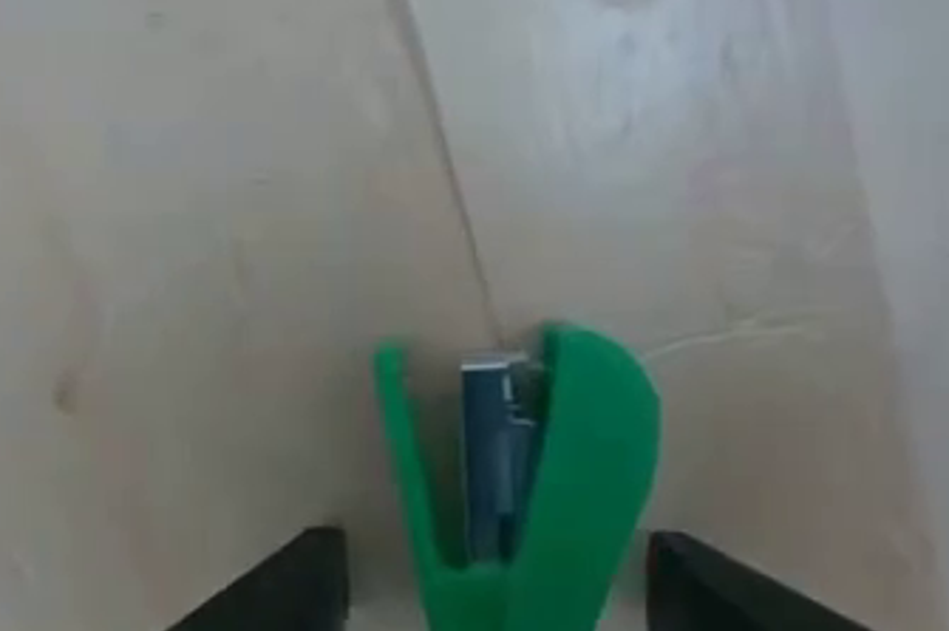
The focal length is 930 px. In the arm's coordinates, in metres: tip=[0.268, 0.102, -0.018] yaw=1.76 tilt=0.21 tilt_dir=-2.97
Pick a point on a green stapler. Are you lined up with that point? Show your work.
Green stapler: pixel (525, 507)
Where the gripper would land: (501, 563)
Gap right in the image ≈ 0.000 m
Gap up in the image ≈ 0.011 m
Image right, in the arm's axes = (cos(yaw), sin(yaw)) = (cos(1.76), sin(1.76)) = (-0.188, 0.982)
Image up, in the arm's axes = (-sin(yaw), cos(yaw)) = (-0.982, -0.188)
Move = gap right × image right + gap up × image up = 0.000 × (-0.188, 0.982) + 0.011 × (-0.982, -0.188) = (-0.011, -0.002) m
Goal = tip + move = (0.268, 0.102) + (-0.011, -0.002) = (0.257, 0.100) m
Distance to move = √((-0.011)² + (-0.002)²) = 0.011 m
Lined up (within 0.02 m)? 0.011 < 0.02, so yes
